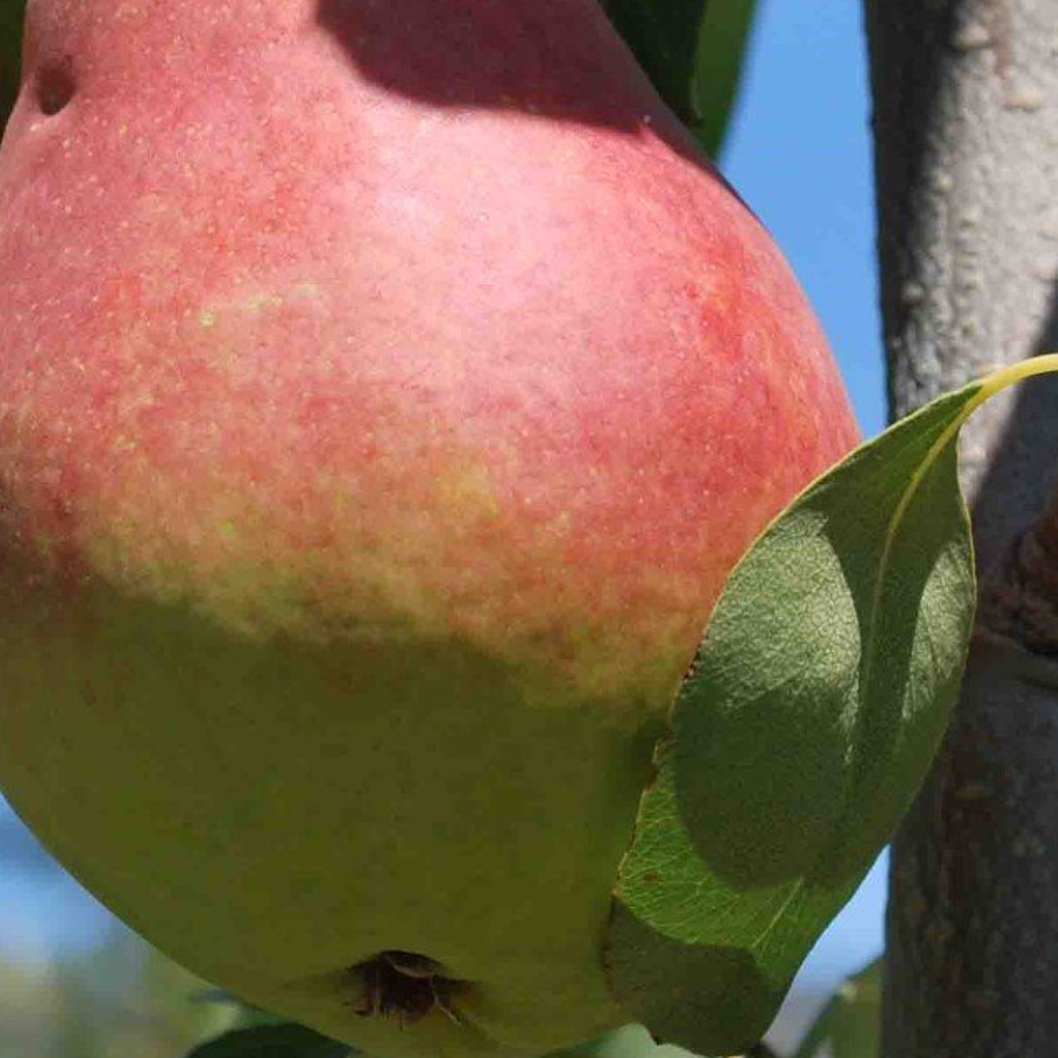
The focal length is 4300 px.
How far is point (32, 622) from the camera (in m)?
0.300
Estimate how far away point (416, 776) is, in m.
0.294
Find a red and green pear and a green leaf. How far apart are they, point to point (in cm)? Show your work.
Red and green pear: pixel (341, 388), depth ≈ 29.5 cm
Green leaf: pixel (799, 737), depth ≈ 29.9 cm
Difference in the image plane ≈ 4.0 cm
Depth difference = 29.9 - 29.5 = 0.4 cm
Distance = √(difference in the image plane² + depth difference²) = √(4.0² + 0.4²) = 4.0 cm
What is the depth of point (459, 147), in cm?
30.9
